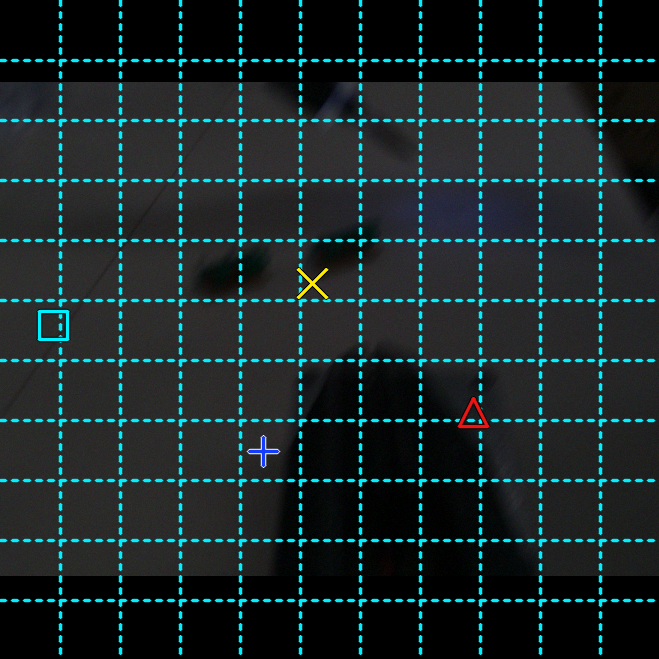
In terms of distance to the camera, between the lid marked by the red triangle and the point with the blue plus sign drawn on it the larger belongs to the point with the blue plus sign drawn on it.
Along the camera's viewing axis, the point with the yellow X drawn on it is 27 cm out.
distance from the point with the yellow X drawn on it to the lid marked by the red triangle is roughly 16 cm
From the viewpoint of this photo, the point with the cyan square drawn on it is 26 cm away.
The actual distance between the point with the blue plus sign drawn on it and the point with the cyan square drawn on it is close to 18 cm.
